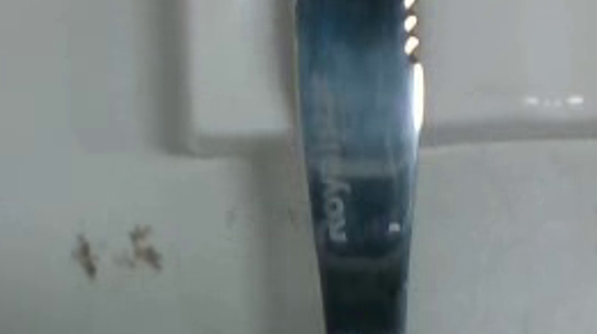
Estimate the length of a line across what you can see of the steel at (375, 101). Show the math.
True size ≈ 1.8 cm
Edges: (299, 103), (422, 101)
Size in pixels = √((422 − 299)² + (103 − 101)²) = 123 px
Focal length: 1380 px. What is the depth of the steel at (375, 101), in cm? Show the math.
Distance = focal length × true size / size in pixels = 1380 × 1.8 / 123 = 20.2 cm
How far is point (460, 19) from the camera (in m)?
0.198
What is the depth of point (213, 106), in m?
0.203
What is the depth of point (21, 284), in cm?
22.0
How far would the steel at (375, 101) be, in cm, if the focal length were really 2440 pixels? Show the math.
Distance = focal length × true size / size in pixels = 2440 × 1.8 / 123 = 35.7 cm
